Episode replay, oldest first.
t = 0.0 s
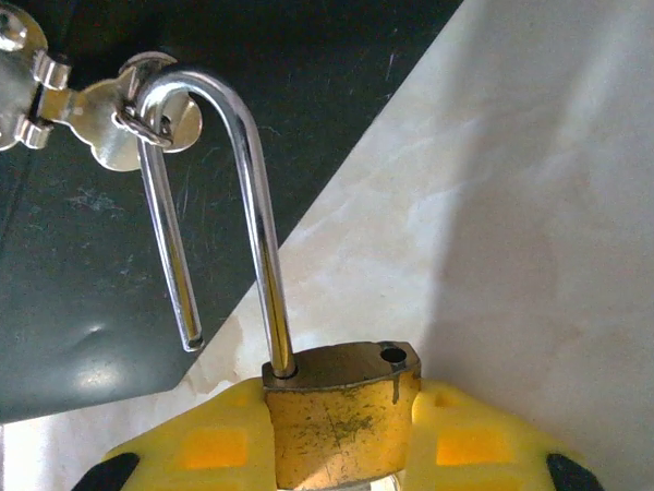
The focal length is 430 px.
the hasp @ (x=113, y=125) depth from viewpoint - 0.076 metres
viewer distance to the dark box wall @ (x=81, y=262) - 0.103 metres
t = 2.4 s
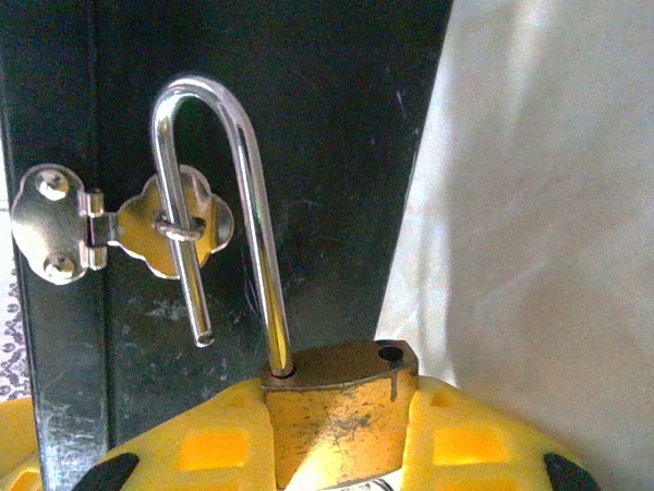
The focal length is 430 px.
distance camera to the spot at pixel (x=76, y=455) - 0.098 metres
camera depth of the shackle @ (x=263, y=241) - 0.077 metres
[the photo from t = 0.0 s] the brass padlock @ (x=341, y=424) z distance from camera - 0.075 metres
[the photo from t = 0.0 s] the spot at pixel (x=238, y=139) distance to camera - 0.071 metres
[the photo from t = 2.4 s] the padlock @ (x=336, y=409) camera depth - 0.079 metres
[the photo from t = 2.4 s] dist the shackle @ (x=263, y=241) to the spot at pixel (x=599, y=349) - 0.057 metres
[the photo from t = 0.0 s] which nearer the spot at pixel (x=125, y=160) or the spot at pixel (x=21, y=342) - the spot at pixel (x=125, y=160)
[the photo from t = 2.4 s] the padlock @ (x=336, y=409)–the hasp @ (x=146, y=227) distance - 0.048 metres
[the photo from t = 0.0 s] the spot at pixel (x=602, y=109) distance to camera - 0.077 metres
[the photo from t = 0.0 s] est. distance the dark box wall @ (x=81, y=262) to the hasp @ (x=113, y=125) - 0.043 metres
